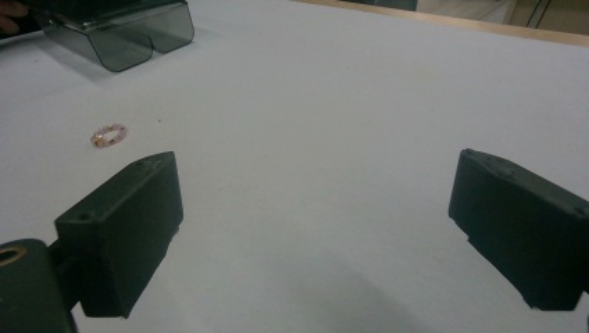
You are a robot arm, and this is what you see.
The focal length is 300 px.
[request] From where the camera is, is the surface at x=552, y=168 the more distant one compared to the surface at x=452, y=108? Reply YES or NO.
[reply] NO
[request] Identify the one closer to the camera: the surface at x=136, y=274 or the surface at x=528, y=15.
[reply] surface at x=136, y=274
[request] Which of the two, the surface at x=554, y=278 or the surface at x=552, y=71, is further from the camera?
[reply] surface at x=552, y=71
